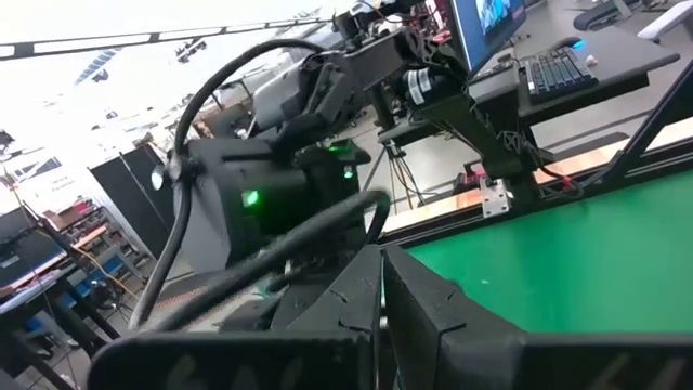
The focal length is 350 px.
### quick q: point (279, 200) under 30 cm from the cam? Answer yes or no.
Yes.

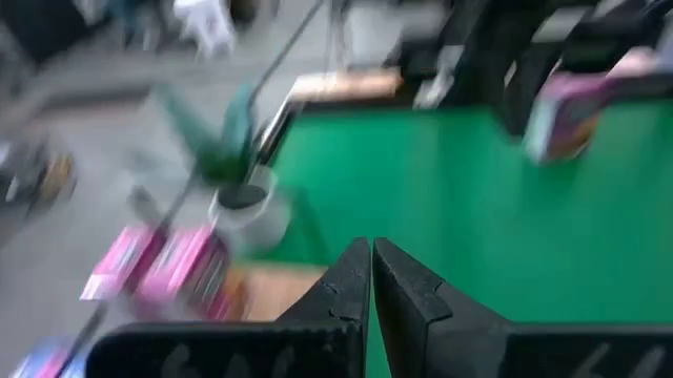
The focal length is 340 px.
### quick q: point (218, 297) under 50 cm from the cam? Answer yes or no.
Yes.

